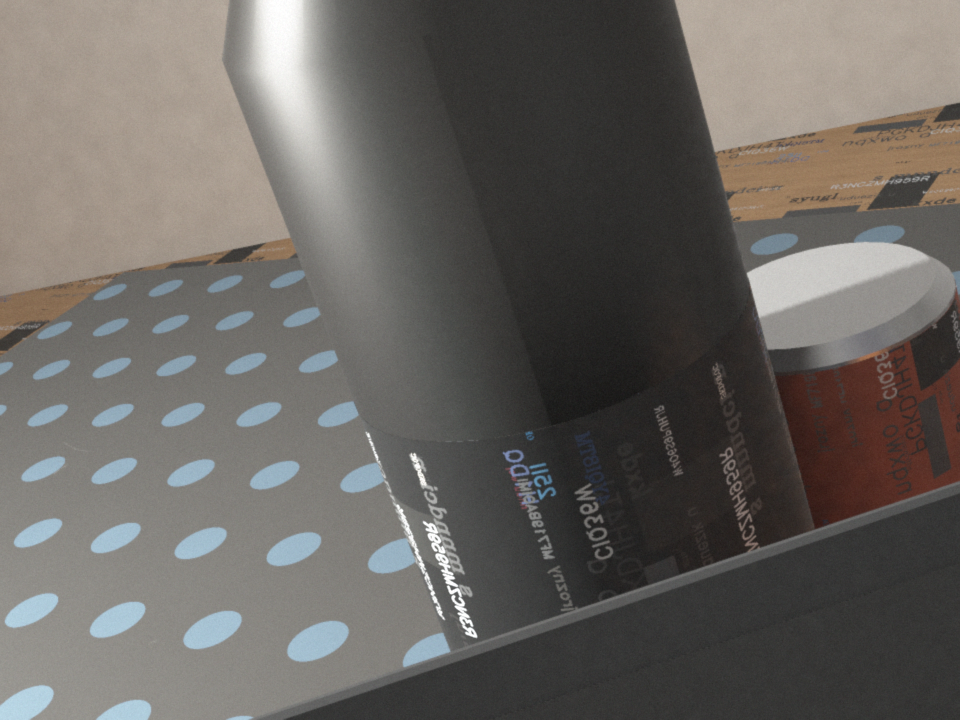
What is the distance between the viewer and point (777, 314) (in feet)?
1.269

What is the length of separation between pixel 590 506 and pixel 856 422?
0.096 meters

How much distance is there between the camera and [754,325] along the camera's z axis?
32.1 centimetres

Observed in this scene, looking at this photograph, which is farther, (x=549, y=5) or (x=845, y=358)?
(x=845, y=358)

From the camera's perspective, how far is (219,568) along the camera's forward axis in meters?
0.627

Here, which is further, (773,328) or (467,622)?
(773,328)

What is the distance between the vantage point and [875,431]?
36.9 centimetres

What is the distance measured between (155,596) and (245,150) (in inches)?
110.19

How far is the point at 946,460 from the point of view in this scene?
0.378m

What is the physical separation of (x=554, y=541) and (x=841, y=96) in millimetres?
2751

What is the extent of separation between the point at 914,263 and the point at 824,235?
0.357 m

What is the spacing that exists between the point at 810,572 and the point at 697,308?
113 millimetres

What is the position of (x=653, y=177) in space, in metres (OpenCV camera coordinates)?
(0.032, -0.034, 0.288)

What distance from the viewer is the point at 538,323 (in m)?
0.287

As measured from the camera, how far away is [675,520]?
0.307 meters

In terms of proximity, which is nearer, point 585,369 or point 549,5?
point 549,5

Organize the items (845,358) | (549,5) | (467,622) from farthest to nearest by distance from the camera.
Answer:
(845,358) → (467,622) → (549,5)

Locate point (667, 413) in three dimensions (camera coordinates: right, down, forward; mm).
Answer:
(36, 10, 299)

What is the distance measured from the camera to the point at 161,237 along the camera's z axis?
351.1 cm

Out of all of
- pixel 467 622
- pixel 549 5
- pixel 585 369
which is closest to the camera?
pixel 549 5

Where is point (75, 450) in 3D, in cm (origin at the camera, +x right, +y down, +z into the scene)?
(-20.5, 4.6, 79.0)

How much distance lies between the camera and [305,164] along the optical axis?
28.7 cm

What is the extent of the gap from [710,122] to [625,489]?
279.3 centimetres
